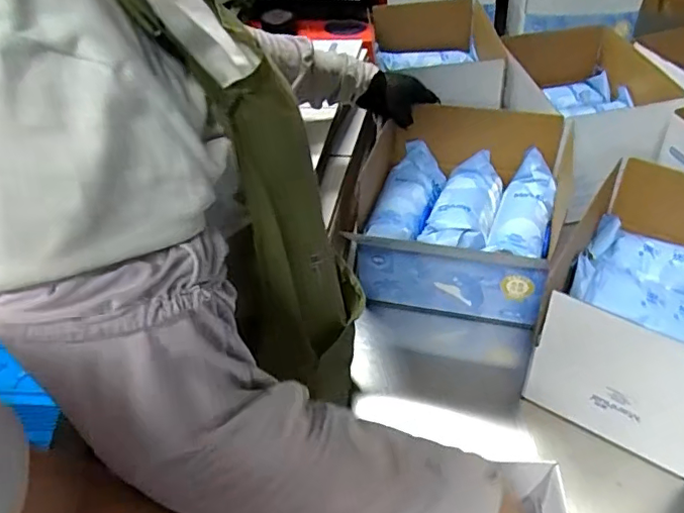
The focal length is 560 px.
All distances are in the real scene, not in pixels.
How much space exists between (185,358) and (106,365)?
39 mm

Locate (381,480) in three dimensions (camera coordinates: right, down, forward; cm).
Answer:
(2.6, 14.5, 36.5)

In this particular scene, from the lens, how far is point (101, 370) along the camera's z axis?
0.30 meters

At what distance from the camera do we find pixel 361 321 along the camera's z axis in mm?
754

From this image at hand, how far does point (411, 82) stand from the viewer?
74.6 cm

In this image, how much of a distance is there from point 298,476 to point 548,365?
35.8 centimetres

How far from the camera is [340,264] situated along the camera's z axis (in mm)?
647

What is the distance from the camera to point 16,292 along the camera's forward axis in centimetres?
27.3

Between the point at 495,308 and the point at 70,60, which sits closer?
the point at 70,60

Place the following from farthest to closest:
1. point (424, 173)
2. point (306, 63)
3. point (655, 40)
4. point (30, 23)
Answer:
point (655, 40), point (424, 173), point (306, 63), point (30, 23)

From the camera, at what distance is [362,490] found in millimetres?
363

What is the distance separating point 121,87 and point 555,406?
1.883 feet

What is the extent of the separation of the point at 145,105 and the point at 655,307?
1.857ft

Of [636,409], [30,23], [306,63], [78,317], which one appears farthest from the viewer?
[306,63]

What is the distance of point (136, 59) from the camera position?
274mm

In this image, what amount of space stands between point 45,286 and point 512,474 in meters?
0.43

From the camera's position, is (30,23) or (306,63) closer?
(30,23)

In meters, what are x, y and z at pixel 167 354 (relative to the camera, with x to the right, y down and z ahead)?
(-0.092, 0.052, 0.307)

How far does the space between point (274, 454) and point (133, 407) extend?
91 millimetres

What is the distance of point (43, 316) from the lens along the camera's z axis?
11.00 inches

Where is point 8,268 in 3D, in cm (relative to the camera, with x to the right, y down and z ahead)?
(-14.8, 0.5, 26.5)

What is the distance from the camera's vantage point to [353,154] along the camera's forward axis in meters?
0.85

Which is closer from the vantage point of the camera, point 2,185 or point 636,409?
point 2,185
